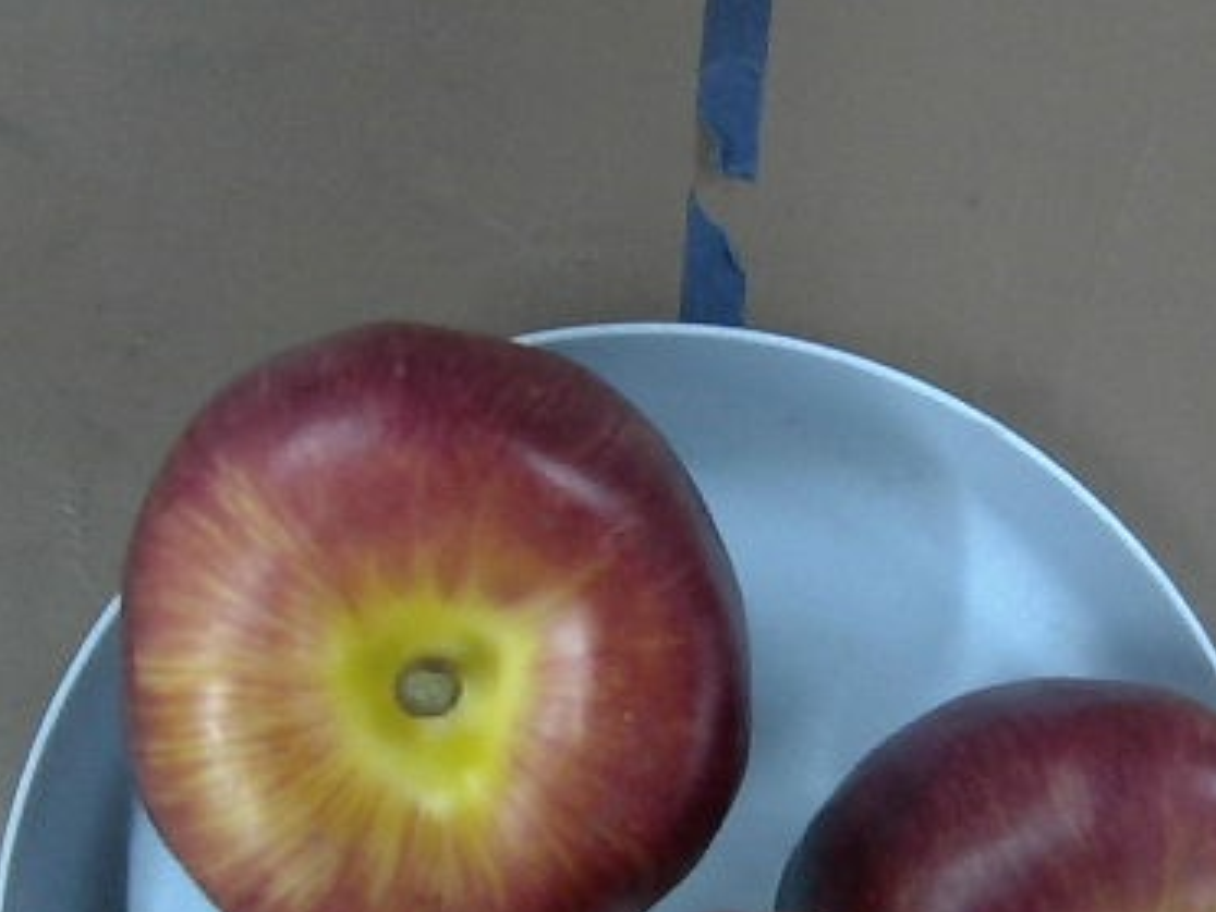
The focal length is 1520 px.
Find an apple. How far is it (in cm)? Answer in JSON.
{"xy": [439, 642], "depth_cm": 15.6}
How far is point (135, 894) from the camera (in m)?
0.216
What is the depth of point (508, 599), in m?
0.156
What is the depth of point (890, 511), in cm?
21.7
